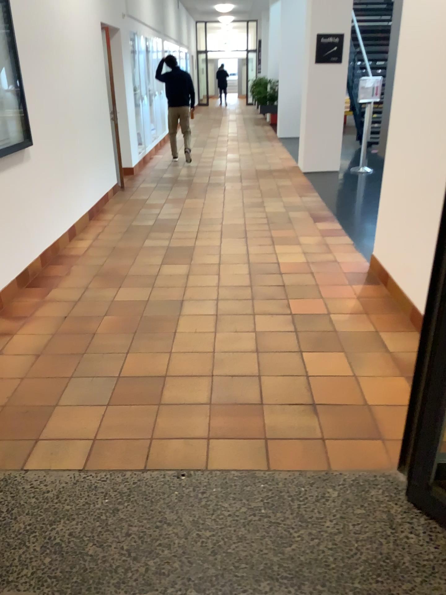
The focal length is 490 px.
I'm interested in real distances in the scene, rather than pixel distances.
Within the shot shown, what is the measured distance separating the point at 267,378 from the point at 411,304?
3.88 feet

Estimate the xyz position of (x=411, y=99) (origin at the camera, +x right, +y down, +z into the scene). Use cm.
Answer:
(122, -123, 318)

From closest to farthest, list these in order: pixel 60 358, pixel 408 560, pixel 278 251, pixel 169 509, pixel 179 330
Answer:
pixel 408 560 < pixel 169 509 < pixel 60 358 < pixel 179 330 < pixel 278 251

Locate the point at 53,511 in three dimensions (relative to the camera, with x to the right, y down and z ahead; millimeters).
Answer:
(-620, 810, 1812)

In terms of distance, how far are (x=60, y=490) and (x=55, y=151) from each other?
3.40 meters

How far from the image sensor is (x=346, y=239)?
4.77 metres

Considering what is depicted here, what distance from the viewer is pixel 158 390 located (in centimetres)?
249

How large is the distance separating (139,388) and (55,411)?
16.3 inches

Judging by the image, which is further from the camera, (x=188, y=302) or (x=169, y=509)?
(x=188, y=302)

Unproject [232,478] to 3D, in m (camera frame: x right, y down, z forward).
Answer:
(0.04, 0.75, 1.96)

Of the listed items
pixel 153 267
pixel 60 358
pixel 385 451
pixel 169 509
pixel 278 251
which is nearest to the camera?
pixel 169 509

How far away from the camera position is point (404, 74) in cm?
332

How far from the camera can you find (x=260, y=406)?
7.75 ft

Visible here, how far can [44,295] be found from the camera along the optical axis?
3648 millimetres

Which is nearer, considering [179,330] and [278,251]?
[179,330]

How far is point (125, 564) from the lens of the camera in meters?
1.61

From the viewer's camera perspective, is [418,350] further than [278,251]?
No

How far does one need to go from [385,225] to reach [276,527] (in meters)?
2.57

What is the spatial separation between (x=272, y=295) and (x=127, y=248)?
5.45 feet

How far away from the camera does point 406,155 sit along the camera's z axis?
3250mm

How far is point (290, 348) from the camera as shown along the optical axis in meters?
2.87

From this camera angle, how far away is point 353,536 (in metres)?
1.70

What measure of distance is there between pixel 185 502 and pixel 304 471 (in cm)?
49
